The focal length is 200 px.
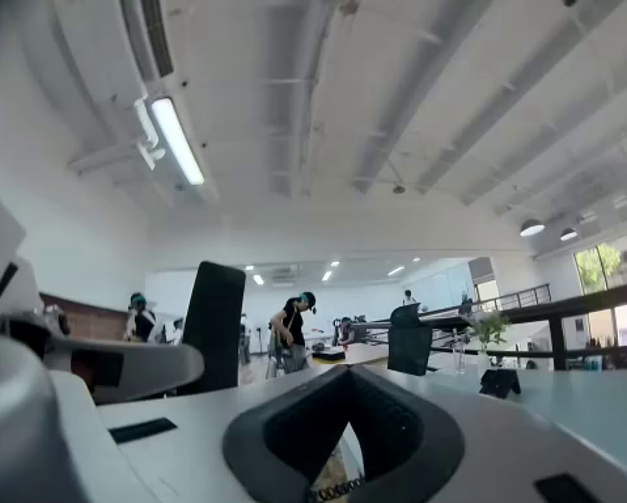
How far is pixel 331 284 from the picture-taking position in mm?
5179

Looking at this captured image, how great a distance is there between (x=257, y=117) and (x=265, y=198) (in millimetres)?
1673

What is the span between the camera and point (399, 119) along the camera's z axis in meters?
2.44

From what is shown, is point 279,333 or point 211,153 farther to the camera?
point 211,153

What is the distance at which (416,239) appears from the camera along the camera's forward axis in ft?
12.93

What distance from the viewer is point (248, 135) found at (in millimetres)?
2690

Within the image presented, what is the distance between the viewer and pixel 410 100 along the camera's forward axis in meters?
2.12

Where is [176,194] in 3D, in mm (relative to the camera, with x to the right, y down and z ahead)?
(-2674, -1105, 3531)

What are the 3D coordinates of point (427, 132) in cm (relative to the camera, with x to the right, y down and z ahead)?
(179.0, -202.7, 267.3)

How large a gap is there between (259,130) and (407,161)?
2.65 meters

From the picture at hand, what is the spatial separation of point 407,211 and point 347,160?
186.7 cm

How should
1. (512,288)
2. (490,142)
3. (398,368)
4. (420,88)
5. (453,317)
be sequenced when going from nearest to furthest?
1. (453,317)
2. (398,368)
3. (420,88)
4. (490,142)
5. (512,288)

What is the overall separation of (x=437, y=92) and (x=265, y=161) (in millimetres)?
2805

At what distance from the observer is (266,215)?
12.570 feet

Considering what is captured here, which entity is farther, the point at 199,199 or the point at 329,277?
the point at 329,277

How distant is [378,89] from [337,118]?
68.8 centimetres

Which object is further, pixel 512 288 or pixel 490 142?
pixel 512 288

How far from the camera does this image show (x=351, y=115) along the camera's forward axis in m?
2.47

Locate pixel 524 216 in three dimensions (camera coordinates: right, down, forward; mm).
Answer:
(6228, -1222, 3866)

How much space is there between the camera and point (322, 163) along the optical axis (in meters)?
3.32

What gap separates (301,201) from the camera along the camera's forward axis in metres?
3.96

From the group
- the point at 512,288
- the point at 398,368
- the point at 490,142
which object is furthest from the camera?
the point at 512,288

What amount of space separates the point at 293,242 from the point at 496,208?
5.62 metres
